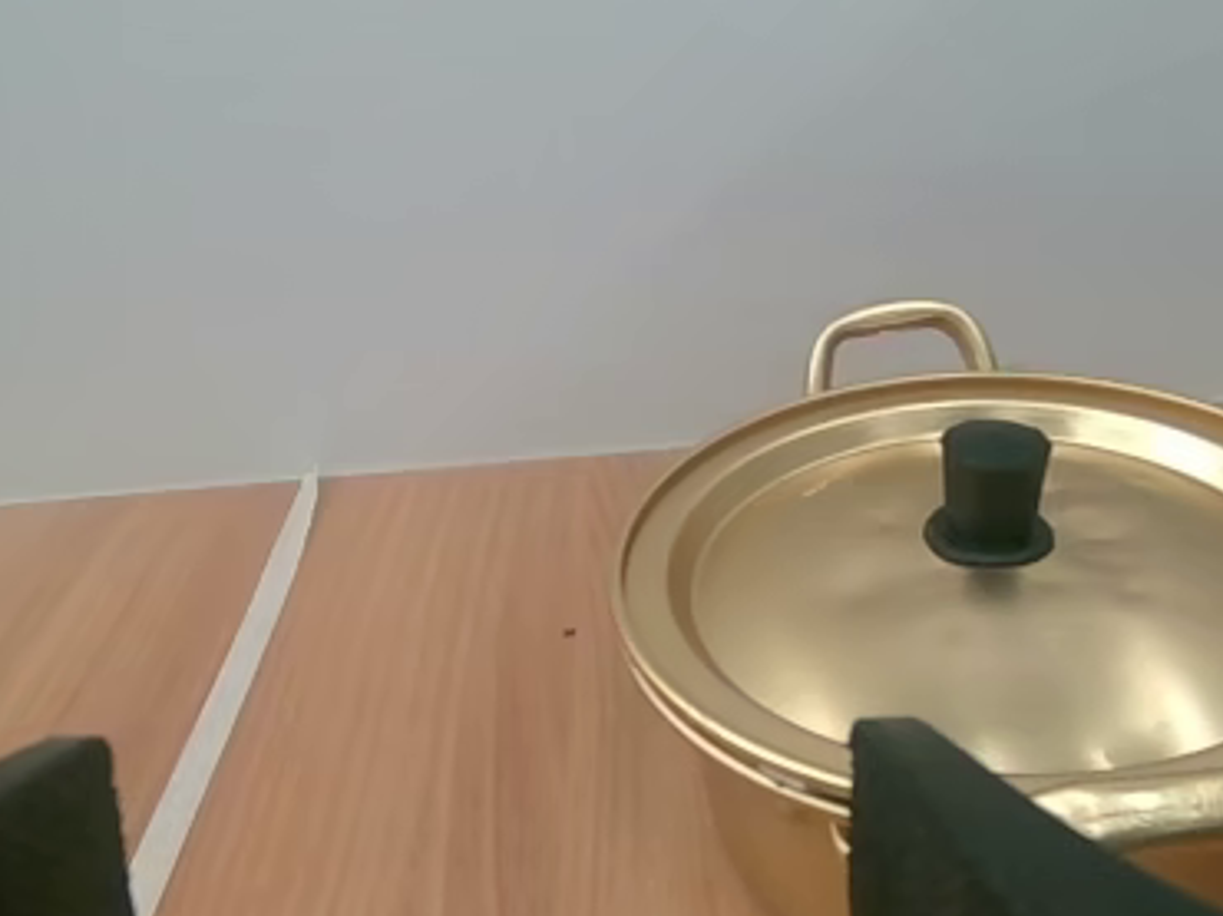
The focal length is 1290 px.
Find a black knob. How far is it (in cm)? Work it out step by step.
Pixel: (986, 524)
Endpoints: (989, 421), (989, 563)
Size in the image = 563 - 421 = 142 px
Actual size ≈ 3.1 cm
Depth = focal length × actual size / size in the image = 1290 × 3.1 / 142 = 28.2 cm
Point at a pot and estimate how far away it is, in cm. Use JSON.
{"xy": [1125, 590], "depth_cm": 26.8}
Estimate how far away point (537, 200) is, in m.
0.460
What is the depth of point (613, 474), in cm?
49.6
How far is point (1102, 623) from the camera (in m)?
0.260
